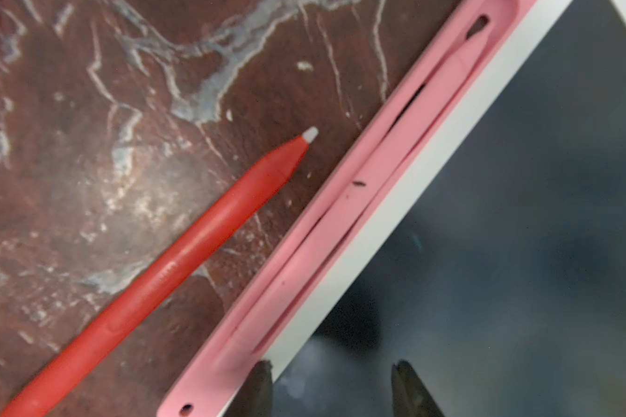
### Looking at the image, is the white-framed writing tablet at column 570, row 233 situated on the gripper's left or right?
Right

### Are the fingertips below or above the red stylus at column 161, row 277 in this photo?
Below

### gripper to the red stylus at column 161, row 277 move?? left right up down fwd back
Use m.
Left: 0.047 metres, up: 0.031 metres, forward: 0.005 metres

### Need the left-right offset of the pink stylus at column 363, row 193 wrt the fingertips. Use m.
Right: 0.009 metres

